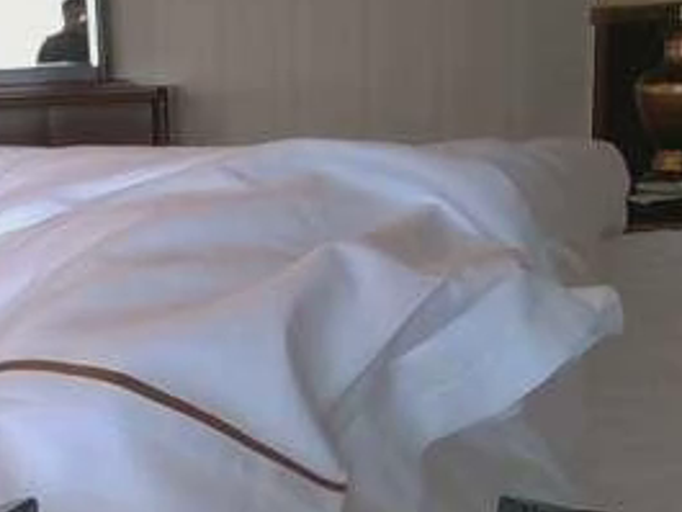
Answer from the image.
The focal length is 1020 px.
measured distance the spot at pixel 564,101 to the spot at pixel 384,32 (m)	0.7
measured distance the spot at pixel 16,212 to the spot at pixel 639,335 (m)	0.9
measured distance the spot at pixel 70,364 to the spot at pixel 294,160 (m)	0.2
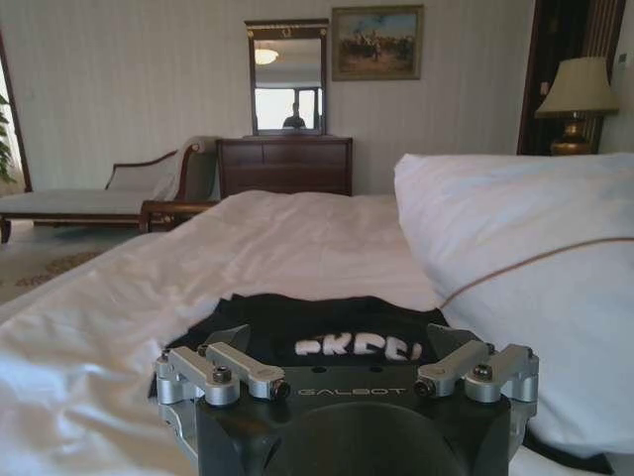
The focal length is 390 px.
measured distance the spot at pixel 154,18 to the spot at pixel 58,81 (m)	1.1
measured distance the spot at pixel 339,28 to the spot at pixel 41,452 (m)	3.7
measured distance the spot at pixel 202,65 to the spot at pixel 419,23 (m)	2.0
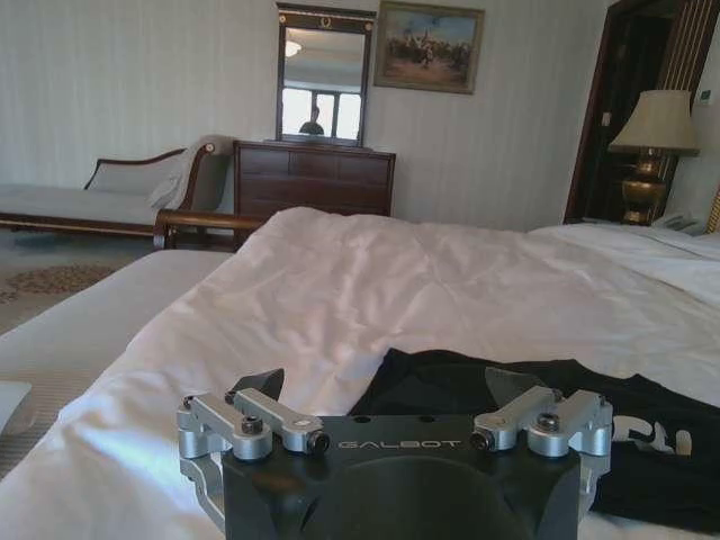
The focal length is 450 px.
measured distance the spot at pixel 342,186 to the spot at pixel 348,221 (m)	1.7
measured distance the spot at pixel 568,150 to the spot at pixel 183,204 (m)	3.0
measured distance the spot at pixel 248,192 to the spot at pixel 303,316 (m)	2.6
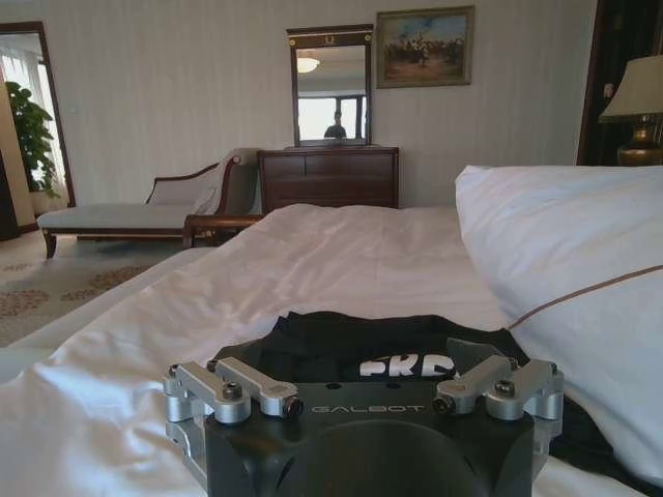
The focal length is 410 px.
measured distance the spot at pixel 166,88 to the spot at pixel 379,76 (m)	2.0
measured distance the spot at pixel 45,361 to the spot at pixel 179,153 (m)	3.7
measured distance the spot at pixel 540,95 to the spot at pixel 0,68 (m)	5.2
